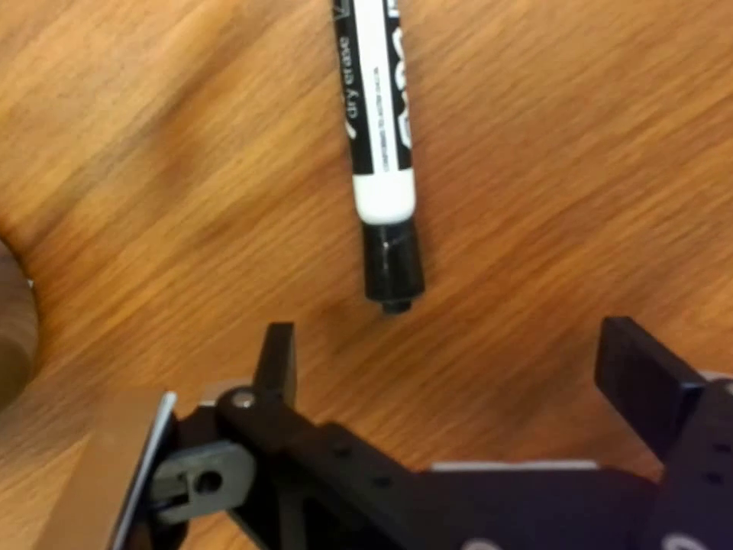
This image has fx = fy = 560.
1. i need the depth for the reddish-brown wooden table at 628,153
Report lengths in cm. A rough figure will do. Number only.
17
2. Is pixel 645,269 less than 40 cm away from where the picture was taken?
yes
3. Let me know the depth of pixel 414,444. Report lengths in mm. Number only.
194
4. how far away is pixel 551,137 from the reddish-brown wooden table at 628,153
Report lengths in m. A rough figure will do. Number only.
0.02
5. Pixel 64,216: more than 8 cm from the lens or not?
yes
